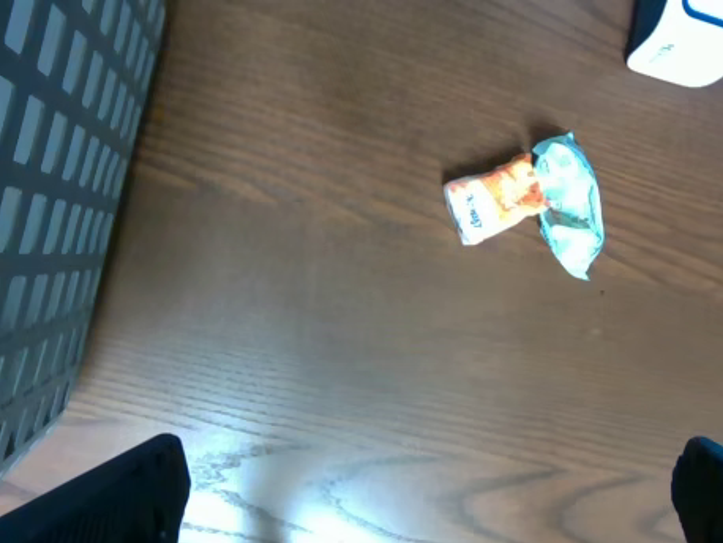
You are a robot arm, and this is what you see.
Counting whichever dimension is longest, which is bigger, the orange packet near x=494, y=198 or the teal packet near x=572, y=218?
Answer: teal packet
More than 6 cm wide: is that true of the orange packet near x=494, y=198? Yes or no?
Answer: no
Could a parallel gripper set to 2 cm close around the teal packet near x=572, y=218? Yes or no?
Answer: no
